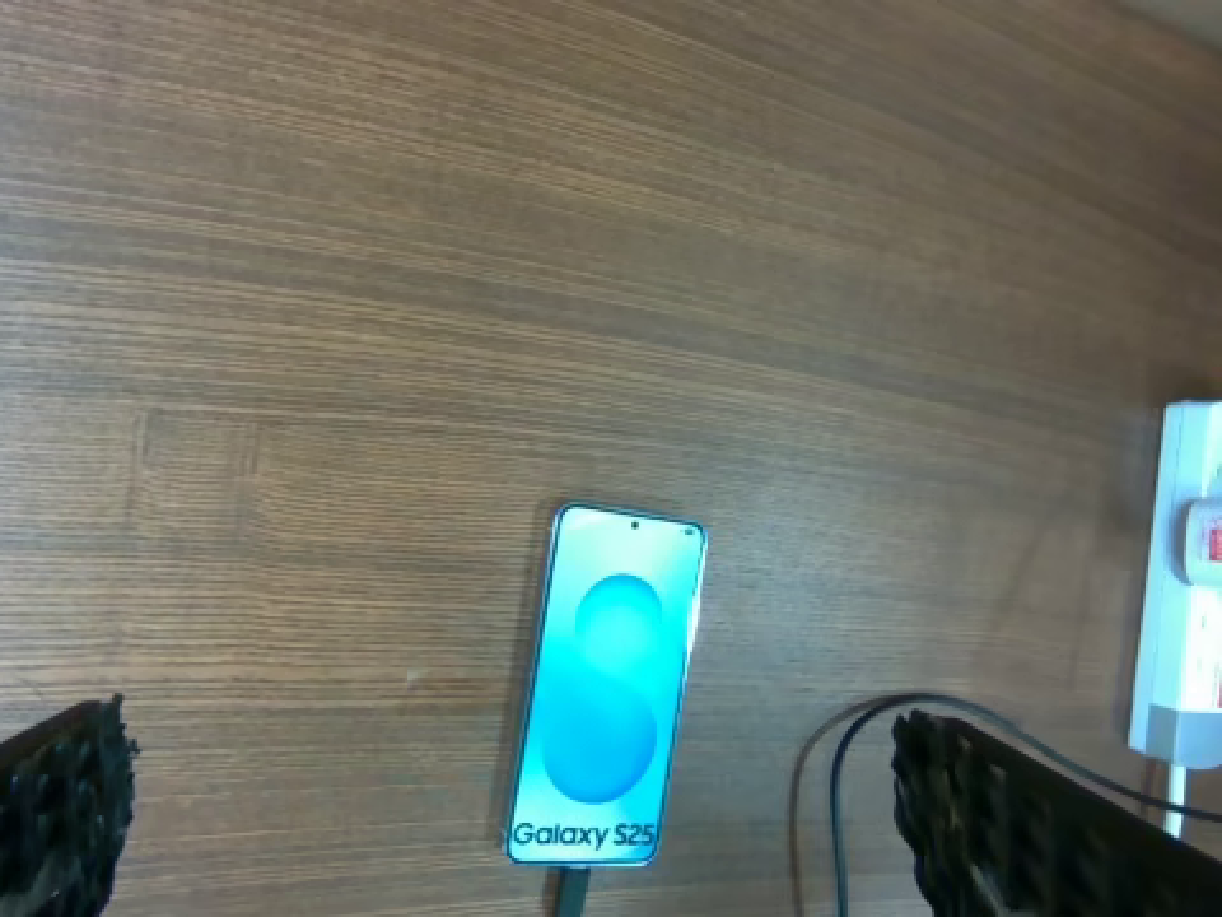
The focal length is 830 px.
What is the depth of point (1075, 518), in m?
0.453
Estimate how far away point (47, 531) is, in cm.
27.4
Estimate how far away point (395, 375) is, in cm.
31.6
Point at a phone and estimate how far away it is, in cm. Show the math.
Position in the image: (627, 556)
Opposite edges: (580, 864), (634, 514)
Size in pixels = sqrt((634 - 580)^2 + (864 - 514)^2) = 354 px
Actual size: about 14.6 cm
Distance = focal length * actual size / size in pixels = 830 * 14.6 / 354 = 34.2 cm
